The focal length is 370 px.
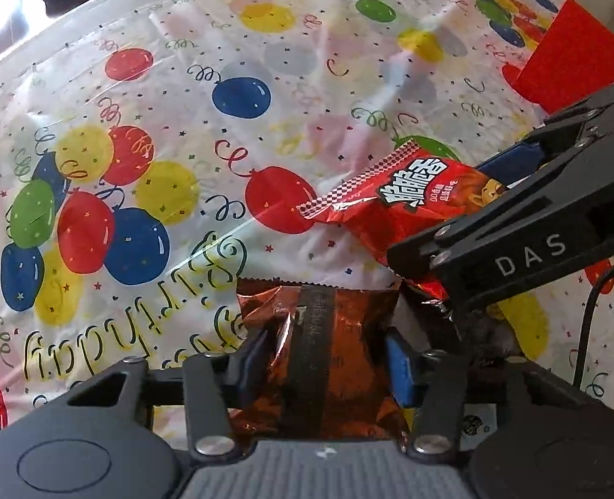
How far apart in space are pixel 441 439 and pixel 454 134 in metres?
0.237

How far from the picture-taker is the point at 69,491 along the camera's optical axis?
0.042 metres

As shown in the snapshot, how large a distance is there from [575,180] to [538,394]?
0.189 feet

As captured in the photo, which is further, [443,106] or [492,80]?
[492,80]

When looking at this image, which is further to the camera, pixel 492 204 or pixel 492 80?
pixel 492 80

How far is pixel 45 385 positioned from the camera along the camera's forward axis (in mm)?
161

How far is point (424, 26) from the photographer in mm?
300

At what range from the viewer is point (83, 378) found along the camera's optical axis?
0.166m

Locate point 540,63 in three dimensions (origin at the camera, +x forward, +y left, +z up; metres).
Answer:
(0.249, -0.203, 0.164)

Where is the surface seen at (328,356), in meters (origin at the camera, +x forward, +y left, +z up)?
(0.125, -0.007, -0.037)

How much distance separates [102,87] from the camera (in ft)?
0.793

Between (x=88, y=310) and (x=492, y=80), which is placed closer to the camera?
(x=88, y=310)

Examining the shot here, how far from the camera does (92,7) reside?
0.954 ft

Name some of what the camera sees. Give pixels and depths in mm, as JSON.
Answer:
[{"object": "red box", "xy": [577, 61], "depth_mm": 217}, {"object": "copper foil packet", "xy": [329, 353], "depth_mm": 126}]

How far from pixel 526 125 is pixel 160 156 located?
0.932ft

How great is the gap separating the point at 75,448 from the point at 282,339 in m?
0.086

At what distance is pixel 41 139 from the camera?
8.66 inches

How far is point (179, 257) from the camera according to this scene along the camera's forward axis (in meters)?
0.197
